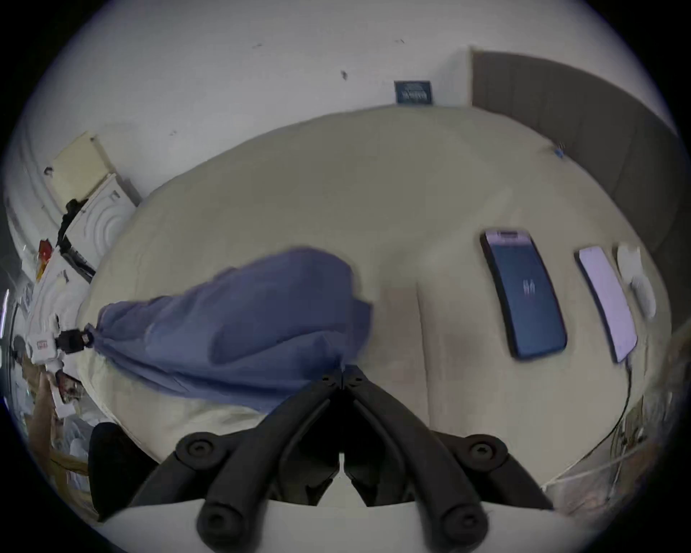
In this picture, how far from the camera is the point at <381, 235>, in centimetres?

23.0 centimetres

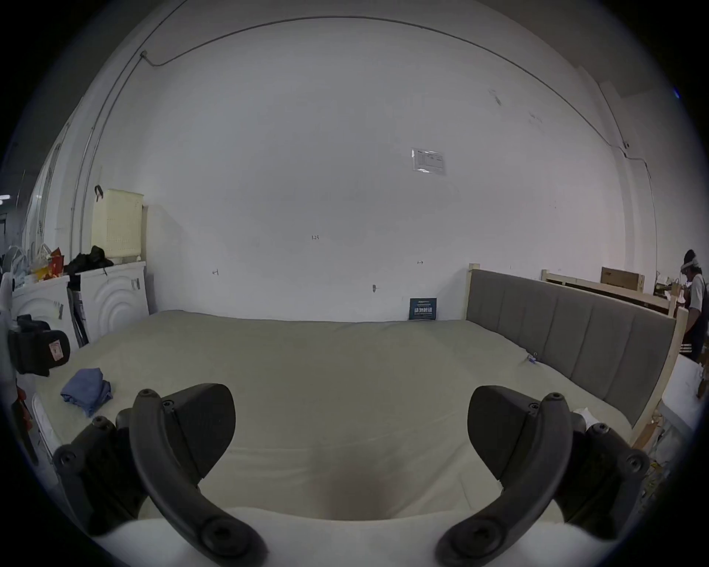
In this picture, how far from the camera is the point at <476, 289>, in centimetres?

107.6 centimetres

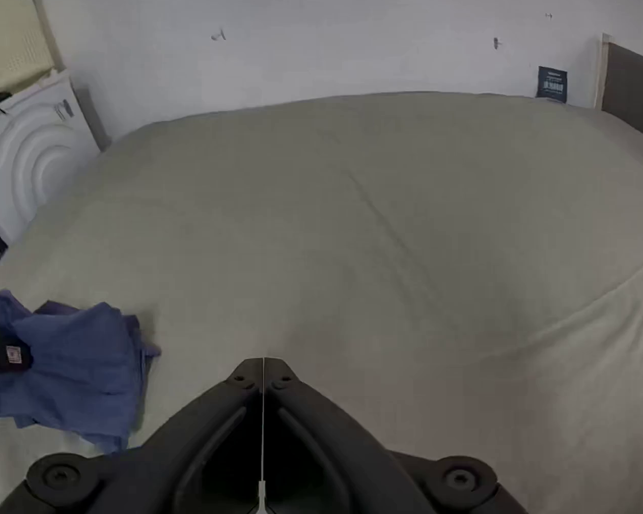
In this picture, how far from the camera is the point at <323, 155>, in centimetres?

52.8 centimetres

